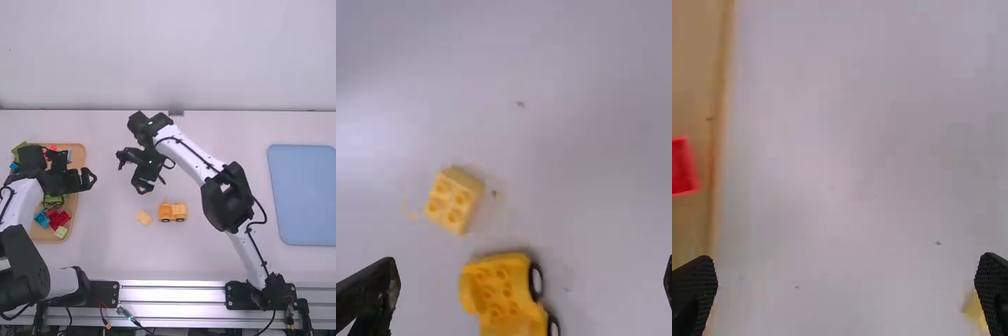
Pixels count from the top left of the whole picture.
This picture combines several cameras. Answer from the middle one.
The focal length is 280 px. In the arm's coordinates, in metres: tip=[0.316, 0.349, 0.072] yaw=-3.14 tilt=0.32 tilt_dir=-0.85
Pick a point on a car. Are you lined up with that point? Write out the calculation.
Car: at (504, 294)
Spot straight below the gripper: (564, 190)
Error right in the image ≈ -0.040 m
Error up in the image ≈ -0.073 m
Image right, in the arm's axes = (cos(yaw), sin(yaw)) = (cos(-3.14), sin(-3.14)) = (-1.000, -0.002)
Image up, in the arm's axes = (-sin(yaw), cos(yaw)) = (0.002, -1.000)
Move = error right × image right + error up × image up = -0.040 × (-1.000, -0.002) + (-0.073) × (0.002, -1.000) = (0.040, 0.073) m
New position = tip + move = (0.316, 0.349) + (0.040, 0.073) = (0.356, 0.422) m
Length of the move = √(0.040² + 0.073²) = 0.083 m
Lined up (within 0.02 m)? 0.083 ≥ 0.02, so no
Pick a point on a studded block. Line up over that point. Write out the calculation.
Studded block: at (453, 200)
Spot straight below the gripper: (564, 190)
Error right in the image ≈ -0.074 m
Error up in the image ≈ -0.005 m
Image right, in the arm's axes = (cos(yaw), sin(yaw)) = (cos(-3.14), sin(-3.14)) = (-1.000, -0.002)
Image up, in the arm's axes = (-sin(yaw), cos(yaw)) = (0.002, -1.000)
Move = error right × image right + error up × image up = -0.074 × (-1.000, -0.002) + (-0.005) × (0.002, -1.000) = (0.074, 0.005) m
New position = tip + move = (0.316, 0.349) + (0.074, 0.005) = (0.390, 0.354) m
Length of the move = √(0.074² + 0.005²) = 0.074 m
Already lined up (within 0.02 m)? 0.074 ≥ 0.02, so no
